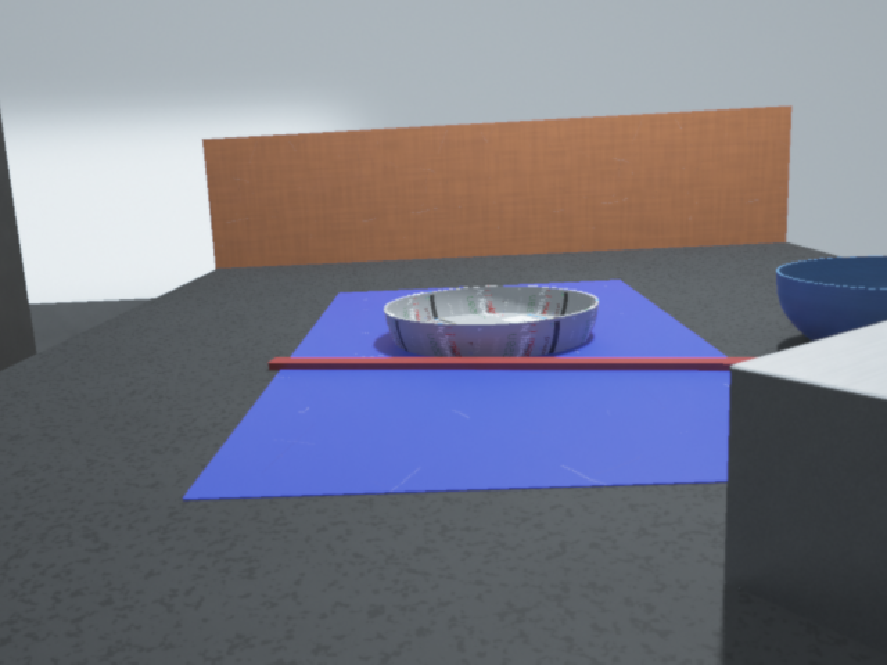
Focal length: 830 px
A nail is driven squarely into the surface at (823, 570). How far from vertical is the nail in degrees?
90

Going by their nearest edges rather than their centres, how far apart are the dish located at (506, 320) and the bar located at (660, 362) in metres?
0.008

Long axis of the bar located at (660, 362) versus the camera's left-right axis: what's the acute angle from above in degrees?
10

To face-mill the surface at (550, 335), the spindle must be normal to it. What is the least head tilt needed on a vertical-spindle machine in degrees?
75

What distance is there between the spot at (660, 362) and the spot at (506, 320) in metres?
0.138

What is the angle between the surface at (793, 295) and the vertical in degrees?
7

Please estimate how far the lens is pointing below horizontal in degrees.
12

